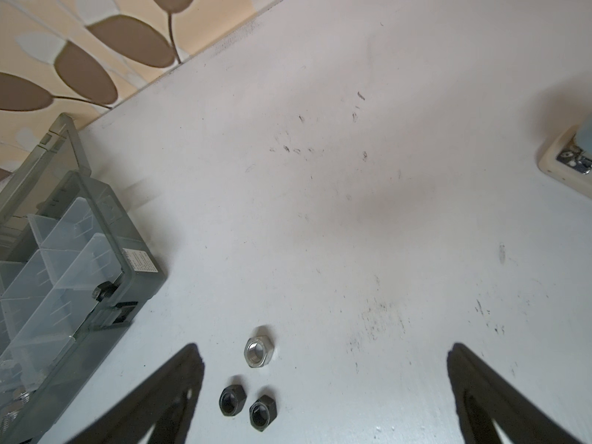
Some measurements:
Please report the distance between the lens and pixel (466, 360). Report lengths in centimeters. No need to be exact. It's about 8 centimeters away.
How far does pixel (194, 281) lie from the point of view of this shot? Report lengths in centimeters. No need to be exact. 30 centimeters or so.
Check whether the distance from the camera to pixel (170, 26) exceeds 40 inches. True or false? False.
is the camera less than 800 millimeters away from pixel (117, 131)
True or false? True.
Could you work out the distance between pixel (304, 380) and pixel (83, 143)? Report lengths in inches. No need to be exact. About 20 inches apart.
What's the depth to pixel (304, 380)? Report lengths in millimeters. 223 millimeters or so.
